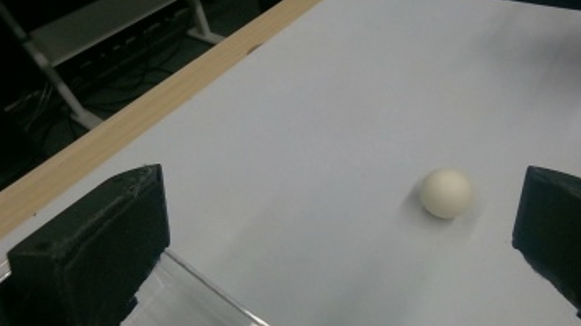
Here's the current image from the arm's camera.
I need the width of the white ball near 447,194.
38 mm.
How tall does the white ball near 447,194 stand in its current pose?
40 mm.
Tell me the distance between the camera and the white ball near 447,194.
269 mm.
